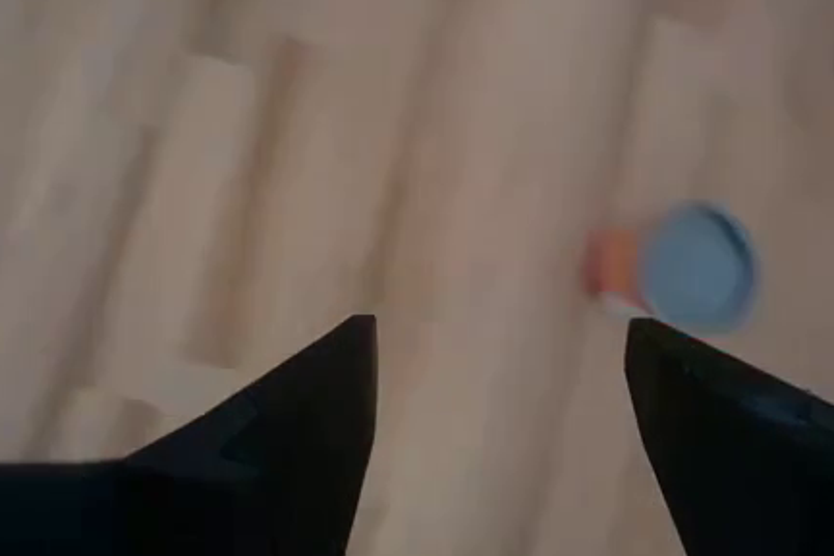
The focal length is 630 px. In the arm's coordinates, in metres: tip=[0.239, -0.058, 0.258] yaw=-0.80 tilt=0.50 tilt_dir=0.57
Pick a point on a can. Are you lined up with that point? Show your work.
Can: pixel (682, 263)
Going straight down, the gripper lands at: (424, 338)
Offset right in the image: about 0.123 m
Offset up in the image: about 0.036 m
Image right, in the arm's axes = (cos(yaw), sin(yaw)) = (cos(-0.80), sin(-0.80)) = (0.697, -0.717)
Image up, in the arm's axes = (-sin(yaw), cos(yaw)) = (0.717, 0.697)
Move = offset right * image right + offset up * image up = 0.123 * (0.697, -0.717) + 0.036 * (0.717, 0.697) = (0.112, -0.063) m
New position = tip + move = (0.239, -0.058) + (0.112, -0.063) = (0.351, -0.121) m
Distance to move = sqrt(0.112^2 + (-0.063)^2) = 0.129 m
Lined up (within 0.02 m)? 0.129 >= 0.02, so no
